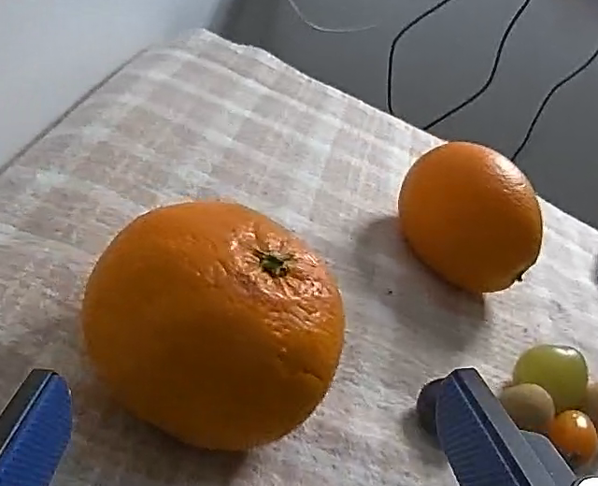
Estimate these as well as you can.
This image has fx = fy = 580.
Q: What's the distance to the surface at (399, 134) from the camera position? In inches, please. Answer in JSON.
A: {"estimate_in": 14.8}
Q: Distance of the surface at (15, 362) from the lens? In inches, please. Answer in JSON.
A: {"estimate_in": 5.9}
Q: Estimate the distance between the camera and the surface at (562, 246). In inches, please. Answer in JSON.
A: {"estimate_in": 14.3}
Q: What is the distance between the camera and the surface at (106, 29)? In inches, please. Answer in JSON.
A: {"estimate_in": 10.8}
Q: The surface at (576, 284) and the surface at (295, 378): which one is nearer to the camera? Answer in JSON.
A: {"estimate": "surface at (295, 378)"}
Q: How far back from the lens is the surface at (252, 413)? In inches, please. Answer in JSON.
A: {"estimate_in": 5.4}
